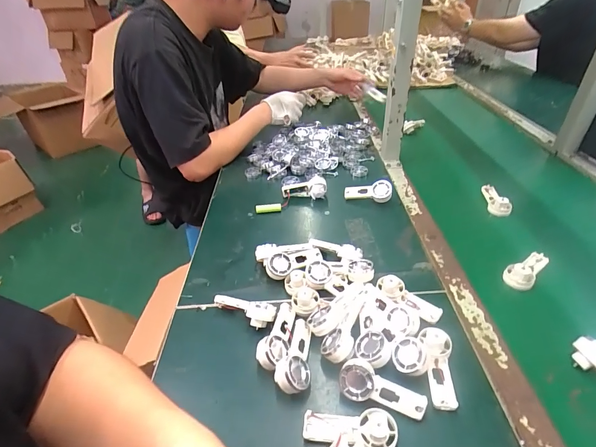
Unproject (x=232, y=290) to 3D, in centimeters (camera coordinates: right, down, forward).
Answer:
(-9.9, 10.3, 50.7)

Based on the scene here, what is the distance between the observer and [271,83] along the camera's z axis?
108.3 centimetres

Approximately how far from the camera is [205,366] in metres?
0.425

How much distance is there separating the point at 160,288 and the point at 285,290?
17.70 inches

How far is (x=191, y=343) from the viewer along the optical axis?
44.5cm

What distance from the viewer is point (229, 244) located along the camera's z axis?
59.0 centimetres

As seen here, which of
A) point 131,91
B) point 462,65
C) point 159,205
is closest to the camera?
point 131,91

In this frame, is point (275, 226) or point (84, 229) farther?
point (84, 229)

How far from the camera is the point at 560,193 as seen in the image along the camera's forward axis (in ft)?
2.596

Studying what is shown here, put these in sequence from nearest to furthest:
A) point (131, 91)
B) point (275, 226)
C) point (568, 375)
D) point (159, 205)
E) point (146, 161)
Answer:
point (568, 375)
point (275, 226)
point (131, 91)
point (146, 161)
point (159, 205)

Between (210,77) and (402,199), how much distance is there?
1.912ft

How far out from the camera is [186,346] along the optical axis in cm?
44.2

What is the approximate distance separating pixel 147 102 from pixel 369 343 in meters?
0.649

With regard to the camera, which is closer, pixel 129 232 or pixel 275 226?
pixel 275 226

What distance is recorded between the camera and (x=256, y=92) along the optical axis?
115.2cm

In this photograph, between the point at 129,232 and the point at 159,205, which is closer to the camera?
the point at 159,205

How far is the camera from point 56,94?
2074 mm

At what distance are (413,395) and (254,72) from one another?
0.974 metres

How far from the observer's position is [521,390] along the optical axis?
367 millimetres

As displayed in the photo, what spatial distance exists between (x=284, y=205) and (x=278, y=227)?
51 millimetres

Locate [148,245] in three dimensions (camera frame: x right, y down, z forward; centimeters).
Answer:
(-77.5, 11.3, 173.2)

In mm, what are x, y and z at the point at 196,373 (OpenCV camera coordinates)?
(-127, 189, 419)

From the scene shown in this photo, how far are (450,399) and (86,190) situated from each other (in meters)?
2.129
